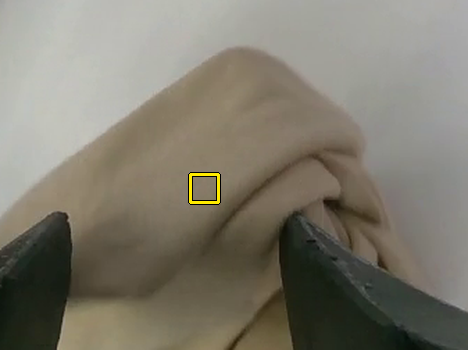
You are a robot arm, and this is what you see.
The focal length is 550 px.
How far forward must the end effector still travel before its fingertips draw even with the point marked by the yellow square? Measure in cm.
1.1
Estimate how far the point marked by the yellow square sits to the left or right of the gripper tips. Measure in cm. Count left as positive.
-0.8
